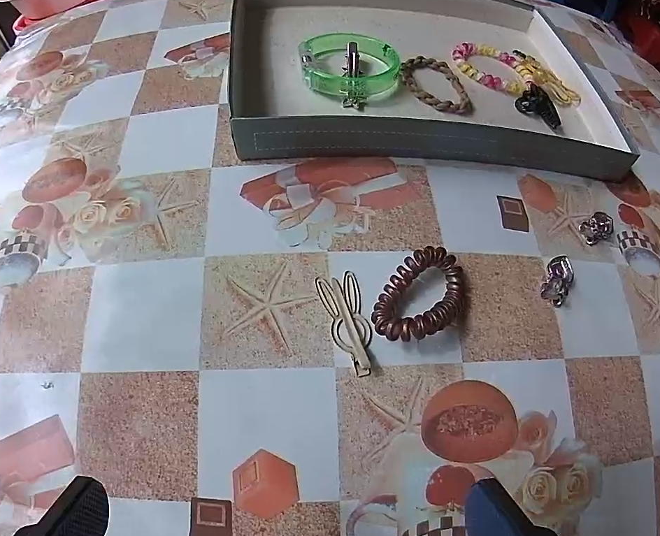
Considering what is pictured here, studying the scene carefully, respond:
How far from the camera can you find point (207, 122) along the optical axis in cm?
27.7

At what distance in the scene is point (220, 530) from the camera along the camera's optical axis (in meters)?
0.164

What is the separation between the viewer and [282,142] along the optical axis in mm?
249

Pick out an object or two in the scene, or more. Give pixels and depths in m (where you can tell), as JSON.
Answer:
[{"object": "tabletop", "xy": [156, 326], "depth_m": 0.208}, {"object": "brown coil hair tie", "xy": [419, 294]}, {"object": "green bangle", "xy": [349, 67]}, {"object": "braided brown tie", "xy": [435, 84]}, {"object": "bead bracelet", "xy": [487, 67]}, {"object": "tray", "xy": [421, 141], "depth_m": 0.256}]

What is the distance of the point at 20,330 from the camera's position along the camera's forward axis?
0.201 metres

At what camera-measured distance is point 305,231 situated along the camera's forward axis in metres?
0.239

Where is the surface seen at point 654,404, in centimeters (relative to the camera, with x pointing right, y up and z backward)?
(20.9, -7.1, -20.7)

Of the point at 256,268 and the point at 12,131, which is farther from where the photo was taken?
the point at 12,131

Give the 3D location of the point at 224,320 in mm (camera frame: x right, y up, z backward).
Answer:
(-53, -26, -212)

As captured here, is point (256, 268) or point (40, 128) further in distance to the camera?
point (40, 128)

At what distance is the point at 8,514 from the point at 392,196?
0.934 ft

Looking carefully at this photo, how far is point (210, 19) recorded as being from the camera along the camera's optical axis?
1.130ft

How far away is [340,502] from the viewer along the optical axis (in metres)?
0.174

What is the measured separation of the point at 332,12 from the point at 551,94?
0.662ft

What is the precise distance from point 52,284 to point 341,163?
0.189m

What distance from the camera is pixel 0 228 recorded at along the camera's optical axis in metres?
0.233

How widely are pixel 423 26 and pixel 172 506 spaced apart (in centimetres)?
41.3

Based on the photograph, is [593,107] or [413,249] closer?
[413,249]
